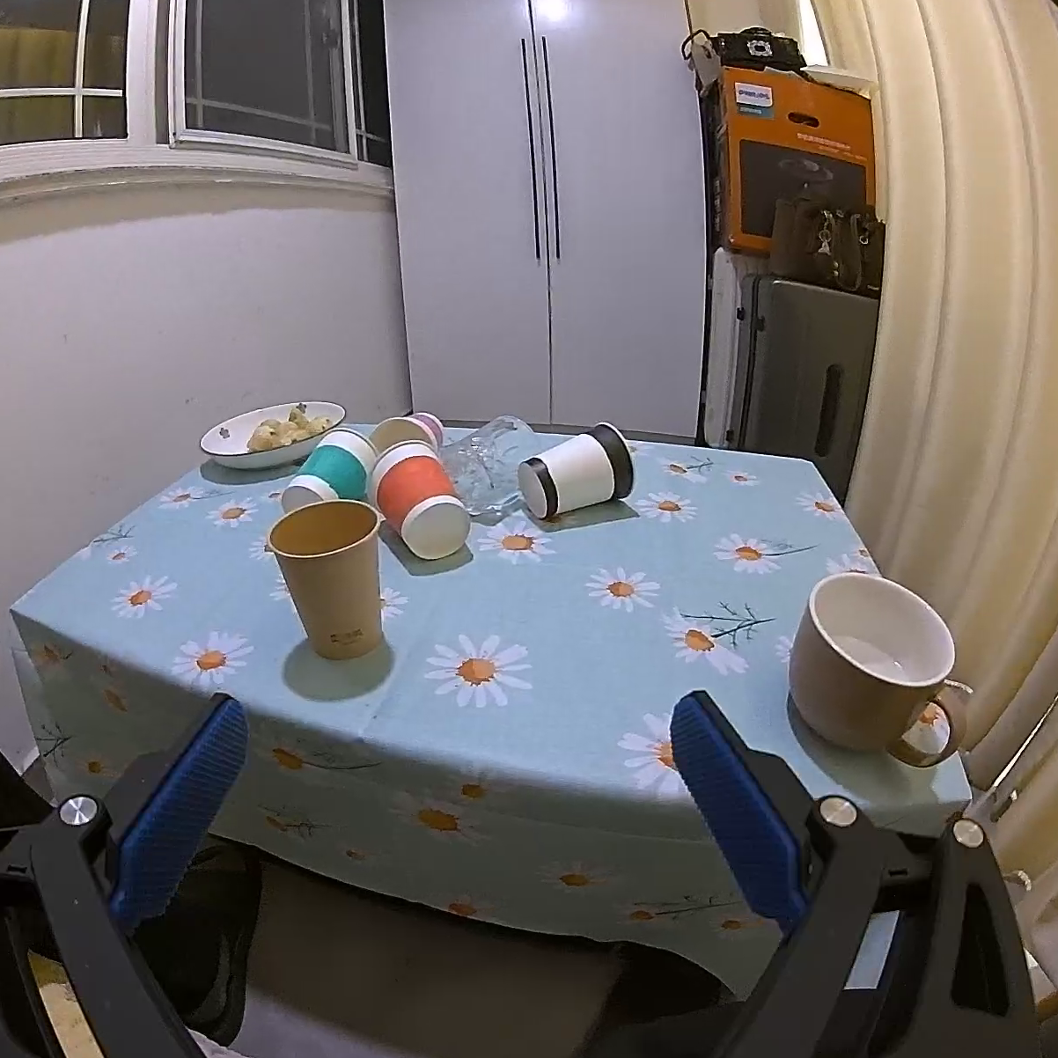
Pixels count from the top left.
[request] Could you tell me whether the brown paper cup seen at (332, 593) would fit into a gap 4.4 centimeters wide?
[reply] nope
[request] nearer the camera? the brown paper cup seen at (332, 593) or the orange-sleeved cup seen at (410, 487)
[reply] the brown paper cup
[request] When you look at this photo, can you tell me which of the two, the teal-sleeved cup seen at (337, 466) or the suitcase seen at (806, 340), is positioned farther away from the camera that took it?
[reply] the suitcase
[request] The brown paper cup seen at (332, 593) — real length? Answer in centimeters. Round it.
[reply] 10 centimeters
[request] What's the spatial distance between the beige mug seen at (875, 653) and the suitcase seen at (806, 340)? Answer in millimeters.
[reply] 1024 millimeters
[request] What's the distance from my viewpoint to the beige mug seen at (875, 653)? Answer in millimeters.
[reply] 270 millimeters
